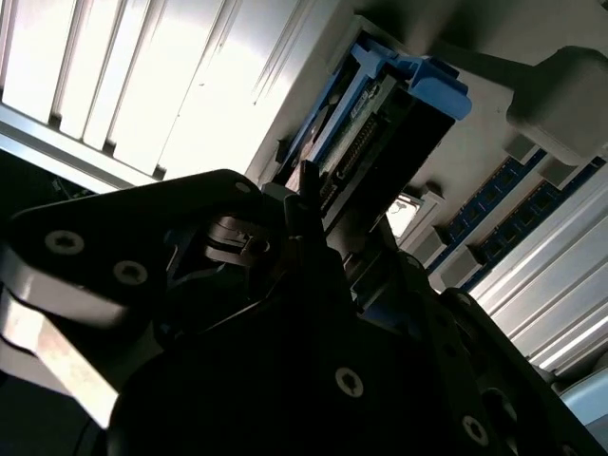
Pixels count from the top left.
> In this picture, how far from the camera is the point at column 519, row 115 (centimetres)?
The depth is 12.4 centimetres.
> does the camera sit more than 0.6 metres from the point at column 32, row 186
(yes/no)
Yes.
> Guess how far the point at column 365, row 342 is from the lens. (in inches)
Its depth is about 3.2 inches.
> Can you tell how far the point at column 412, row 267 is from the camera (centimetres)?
Approximately 12.3 centimetres.
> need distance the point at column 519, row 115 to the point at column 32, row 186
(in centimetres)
approx 141.4 centimetres
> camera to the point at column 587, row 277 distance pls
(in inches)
It's roughly 13.1 inches from the lens.
